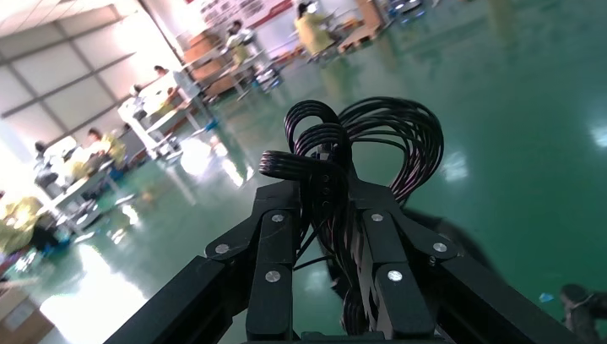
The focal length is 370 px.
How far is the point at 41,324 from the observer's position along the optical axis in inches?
64.94

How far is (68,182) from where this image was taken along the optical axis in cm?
519.8

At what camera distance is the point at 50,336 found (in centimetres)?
164.7

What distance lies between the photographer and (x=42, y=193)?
4.880 m

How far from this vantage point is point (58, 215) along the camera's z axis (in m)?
4.828

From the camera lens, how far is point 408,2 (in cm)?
650.0
